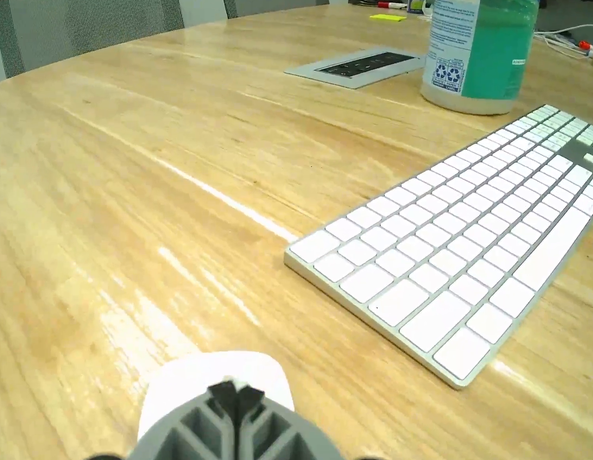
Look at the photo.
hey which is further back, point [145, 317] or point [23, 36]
Point [23, 36].
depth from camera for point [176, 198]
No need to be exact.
28 centimetres.
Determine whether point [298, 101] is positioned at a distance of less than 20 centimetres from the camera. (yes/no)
No.
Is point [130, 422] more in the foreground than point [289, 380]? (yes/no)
Yes.
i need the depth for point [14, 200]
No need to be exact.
28 centimetres.
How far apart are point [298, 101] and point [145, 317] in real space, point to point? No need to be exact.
33 centimetres.
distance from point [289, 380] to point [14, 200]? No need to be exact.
27 centimetres.
